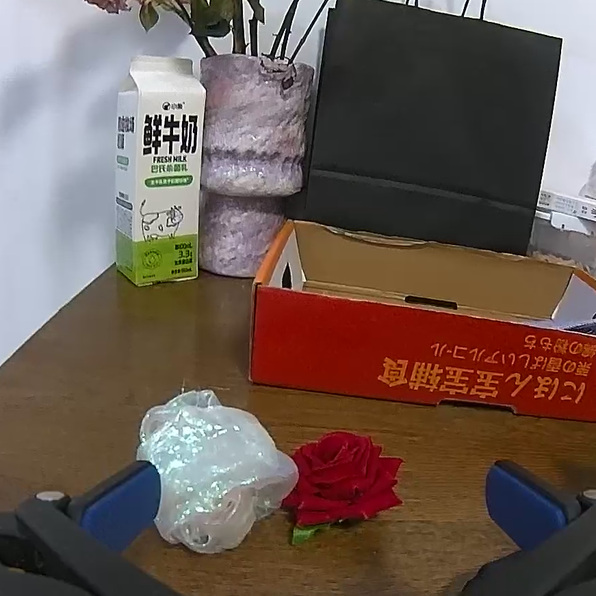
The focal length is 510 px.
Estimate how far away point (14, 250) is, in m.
0.65
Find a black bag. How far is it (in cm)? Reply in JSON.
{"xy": [434, 109], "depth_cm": 49.3}
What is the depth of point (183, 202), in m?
0.49
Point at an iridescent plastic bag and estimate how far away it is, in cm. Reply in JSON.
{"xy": [217, 462], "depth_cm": 19.0}
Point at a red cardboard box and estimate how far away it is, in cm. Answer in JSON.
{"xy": [373, 317], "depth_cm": 32.1}
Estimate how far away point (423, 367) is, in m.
0.34
